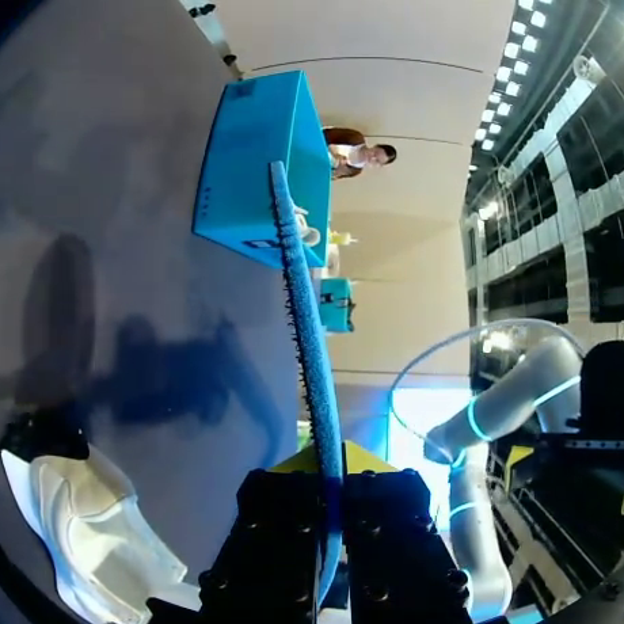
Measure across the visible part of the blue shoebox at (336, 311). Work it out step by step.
Actual size ≈ 32.9 cm
Edges: (336, 278), (336, 331)
Size in pixels = 331 - 278 = 53 px
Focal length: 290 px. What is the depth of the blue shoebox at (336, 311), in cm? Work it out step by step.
Depth = focal length * actual size / size in pixels = 290 * 32.9 / 53 = 180.0 cm
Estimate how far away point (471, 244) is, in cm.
634.0
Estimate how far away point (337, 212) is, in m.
2.693
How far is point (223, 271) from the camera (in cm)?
46.6
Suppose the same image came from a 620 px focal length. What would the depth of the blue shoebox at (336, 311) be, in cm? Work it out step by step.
Depth = focal length * actual size / size in pixels = 620 * 32.9 / 53 = 384.9 cm
